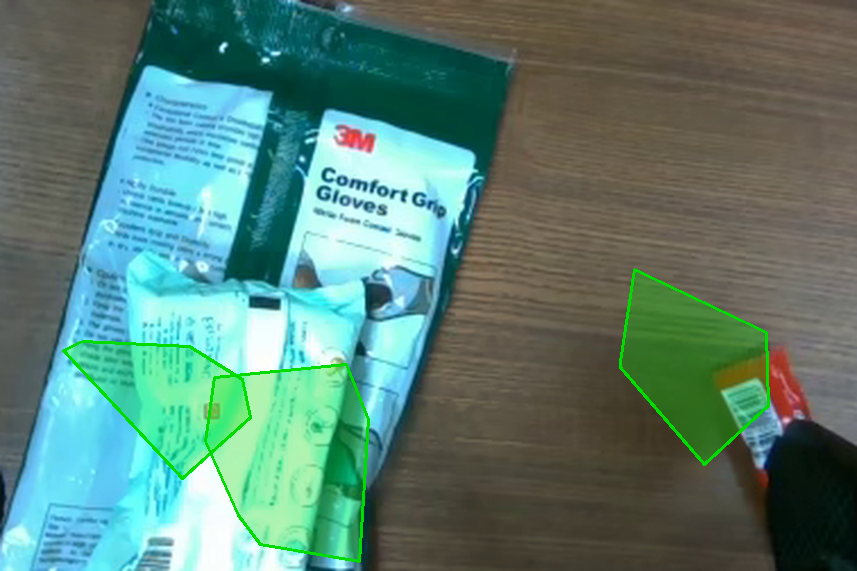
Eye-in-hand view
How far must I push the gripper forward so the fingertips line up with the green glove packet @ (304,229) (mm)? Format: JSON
{"answer_mm": 167}
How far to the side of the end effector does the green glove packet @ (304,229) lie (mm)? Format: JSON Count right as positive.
{"right_mm": -29}
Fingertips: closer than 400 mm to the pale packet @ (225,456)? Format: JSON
{"answer": true}
